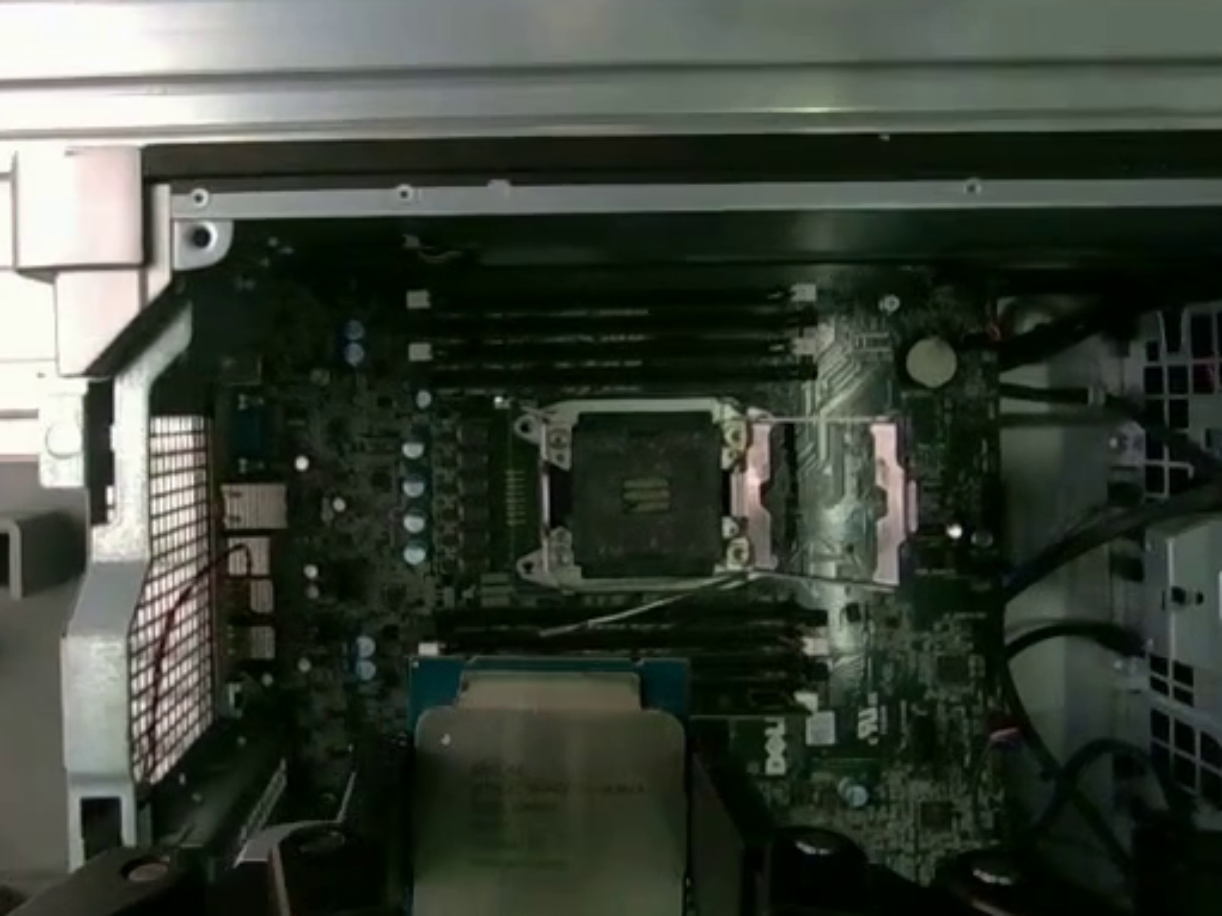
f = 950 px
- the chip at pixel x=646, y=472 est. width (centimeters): 5.9
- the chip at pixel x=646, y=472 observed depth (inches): 14.8
